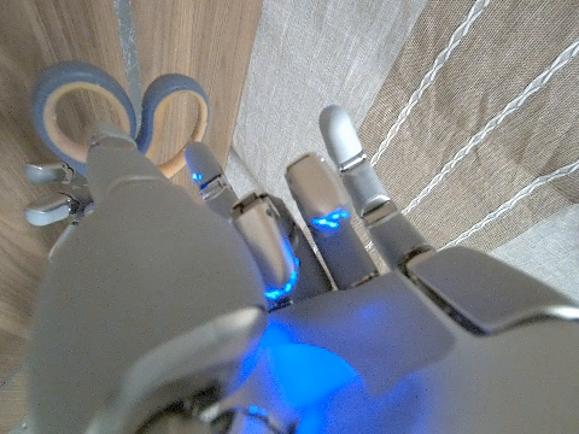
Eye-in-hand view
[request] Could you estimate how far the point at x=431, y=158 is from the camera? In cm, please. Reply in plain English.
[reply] The depth of the point at x=431, y=158 is 46.0 centimetres.
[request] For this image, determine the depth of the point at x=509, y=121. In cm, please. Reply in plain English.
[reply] The range from the camera to the point at x=509, y=121 is 37.3 centimetres.
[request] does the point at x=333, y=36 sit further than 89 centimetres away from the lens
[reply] no
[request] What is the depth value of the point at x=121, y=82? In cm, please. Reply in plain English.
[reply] Seen from the camera, the point at x=121, y=82 lies at a depth of 29.9 centimetres.
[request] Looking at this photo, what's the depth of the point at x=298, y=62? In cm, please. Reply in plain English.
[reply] Seen from the camera, the point at x=298, y=62 lies at a depth of 47.6 centimetres.
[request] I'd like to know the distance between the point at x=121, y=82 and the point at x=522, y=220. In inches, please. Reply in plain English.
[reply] The segment joining the point at x=121, y=82 and the point at x=522, y=220 has a length of 23.7 inches.
